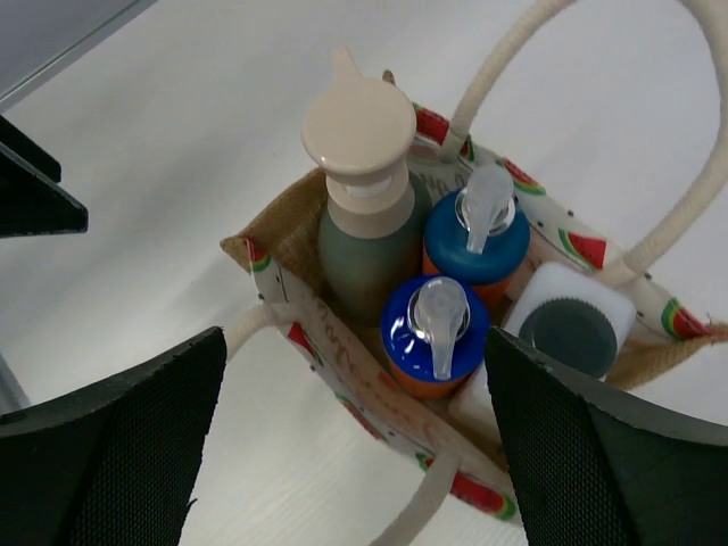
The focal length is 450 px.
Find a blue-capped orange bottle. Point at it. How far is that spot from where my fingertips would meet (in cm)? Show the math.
Where the fingertips would meet: pixel (352, 337), depth ≈ 14.9 cm
Blue-capped orange bottle: pixel (476, 232), depth ≈ 19.3 cm
Ahead = object depth − fingertip depth = 19.3 − 14.9 = 4.4 cm
Right of the fingertips ≈ 5.2 cm
Down from the fingertips ≈ -3.9 cm
Distance = √(ahead² + right² + down²) = √(4.4² + 5.2² + (-3.9)²) = 7.8 cm
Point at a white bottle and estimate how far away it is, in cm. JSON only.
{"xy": [572, 317], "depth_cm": 17.5}
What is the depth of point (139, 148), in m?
0.447
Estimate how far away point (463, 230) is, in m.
0.222
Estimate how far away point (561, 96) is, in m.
0.421
